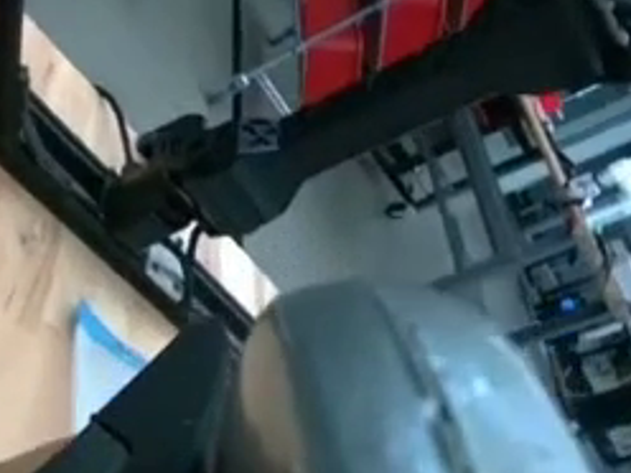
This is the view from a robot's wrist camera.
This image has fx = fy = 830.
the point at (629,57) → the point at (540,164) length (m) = 3.59
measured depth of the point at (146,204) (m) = 0.64
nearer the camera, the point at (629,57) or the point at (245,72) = point at (629,57)
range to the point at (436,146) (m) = 4.54
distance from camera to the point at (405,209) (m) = 4.95
